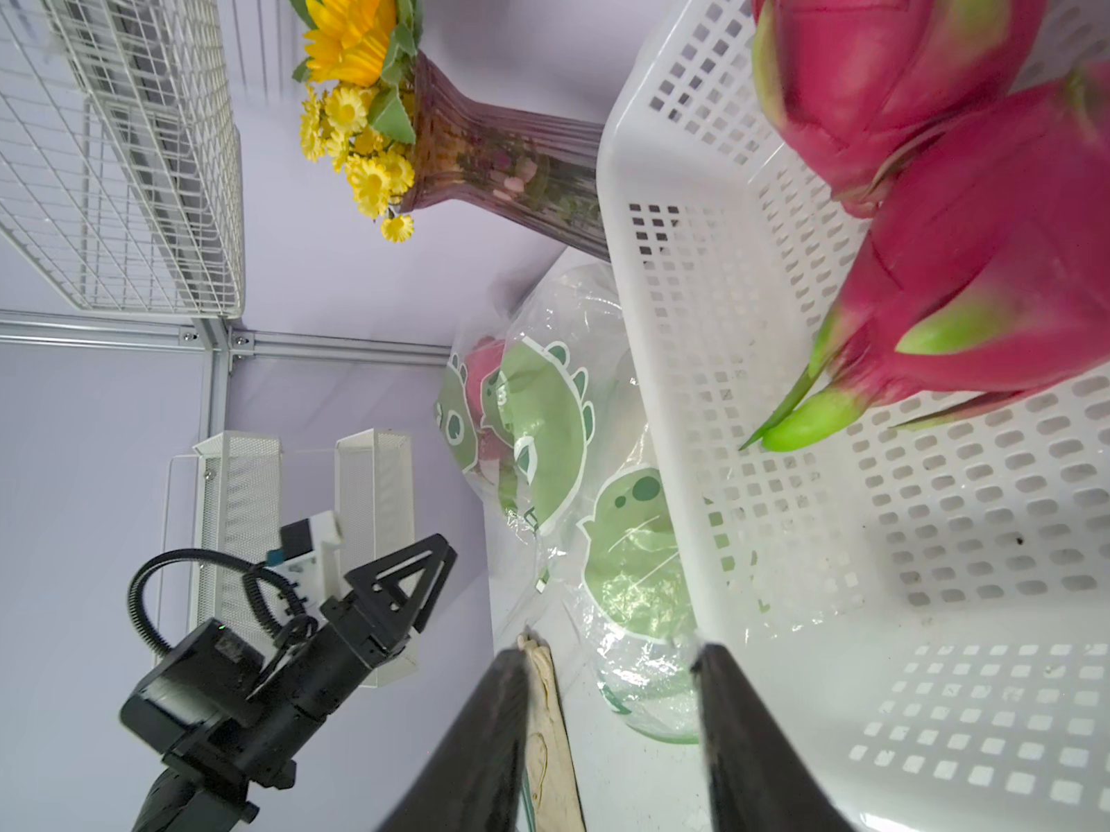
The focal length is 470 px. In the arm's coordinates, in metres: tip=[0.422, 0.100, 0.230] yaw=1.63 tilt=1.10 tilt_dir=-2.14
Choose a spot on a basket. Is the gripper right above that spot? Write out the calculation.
Basket: pixel (958, 575)
Going straight down, the gripper lands at: (1014, 556)
Offset right in the picture ≈ -0.022 m
Offset up in the picture ≈ -0.013 m
Picture right, in the arm's axes = (cos(yaw), sin(yaw)) = (cos(1.63), sin(1.63)) = (-0.059, 0.998)
Picture up, in the arm's axes = (-sin(yaw), cos(yaw)) = (-0.998, -0.059)
Move = offset right × picture right + offset up × picture up = -0.022 × (-0.059, 0.998) + (-0.013) × (-0.998, -0.059) = (0.014, -0.021) m
New position = tip + move = (0.422, 0.100) + (0.014, -0.021) = (0.436, 0.079) m
Distance to move = √(0.014² + (-0.021)²) = 0.025 m
Lined up (within 0.02 m)? 0.025 ≥ 0.02, so no
